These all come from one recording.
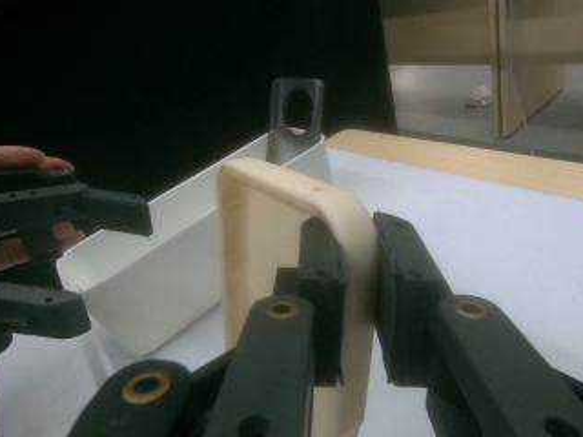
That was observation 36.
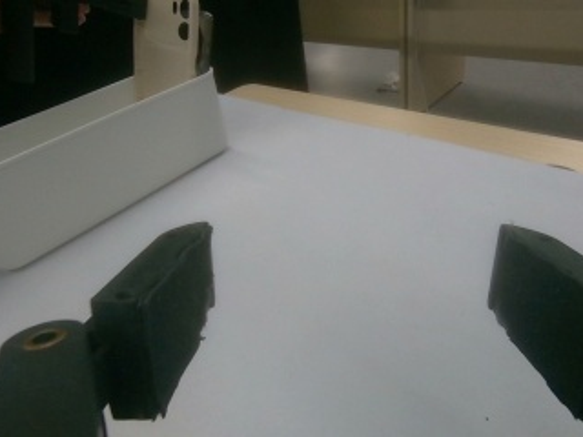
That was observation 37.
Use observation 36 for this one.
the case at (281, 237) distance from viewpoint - 12.3 centimetres
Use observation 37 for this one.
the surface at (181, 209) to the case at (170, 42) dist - 18.3 centimetres
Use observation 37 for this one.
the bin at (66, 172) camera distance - 36.2 centimetres
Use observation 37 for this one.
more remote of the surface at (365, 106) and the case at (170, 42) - the surface at (365, 106)
